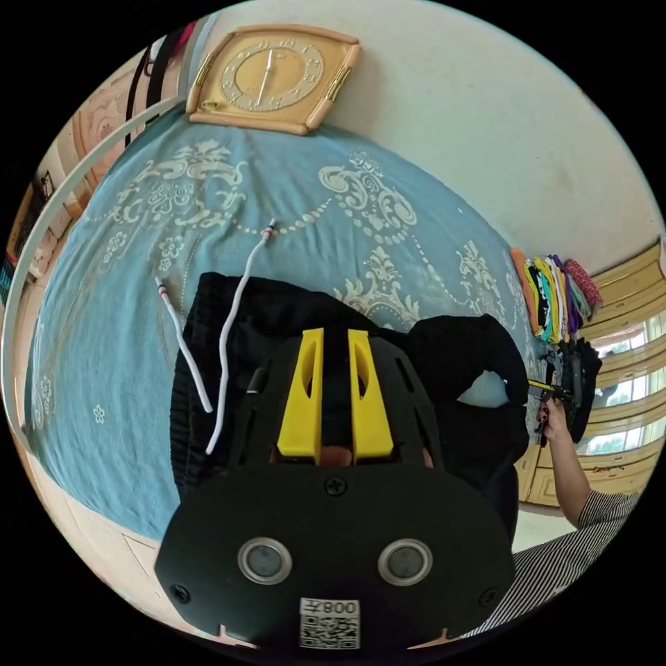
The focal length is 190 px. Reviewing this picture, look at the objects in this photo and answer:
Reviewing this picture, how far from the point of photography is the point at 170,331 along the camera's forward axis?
200 mm

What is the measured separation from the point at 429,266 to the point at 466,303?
15.7 centimetres

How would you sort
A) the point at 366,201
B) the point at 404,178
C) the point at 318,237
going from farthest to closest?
the point at 404,178
the point at 366,201
the point at 318,237

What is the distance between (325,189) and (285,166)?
11.0 cm

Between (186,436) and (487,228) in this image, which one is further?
(487,228)

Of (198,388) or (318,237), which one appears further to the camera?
(318,237)

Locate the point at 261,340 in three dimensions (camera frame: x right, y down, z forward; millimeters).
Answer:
(-78, 2, 197)

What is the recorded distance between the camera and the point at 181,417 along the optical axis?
0.556 ft

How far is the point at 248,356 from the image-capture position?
0.628 feet

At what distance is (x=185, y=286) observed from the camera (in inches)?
8.58

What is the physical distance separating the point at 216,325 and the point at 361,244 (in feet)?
0.96

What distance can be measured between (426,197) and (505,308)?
0.50m

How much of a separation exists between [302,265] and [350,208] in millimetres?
196

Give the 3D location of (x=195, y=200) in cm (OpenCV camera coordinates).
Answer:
(-24.9, -24.5, 23.9)

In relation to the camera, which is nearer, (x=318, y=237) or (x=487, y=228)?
(x=318, y=237)

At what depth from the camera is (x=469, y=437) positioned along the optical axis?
0.35 m

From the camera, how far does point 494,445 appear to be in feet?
1.27

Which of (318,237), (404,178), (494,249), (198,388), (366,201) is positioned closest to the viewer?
(198,388)

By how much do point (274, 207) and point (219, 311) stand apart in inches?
8.77

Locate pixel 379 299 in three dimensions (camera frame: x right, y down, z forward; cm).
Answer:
(7.8, -7.0, 34.0)

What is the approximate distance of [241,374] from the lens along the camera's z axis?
0.614 ft

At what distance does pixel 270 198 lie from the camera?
295mm

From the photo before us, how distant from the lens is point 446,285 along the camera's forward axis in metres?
0.43
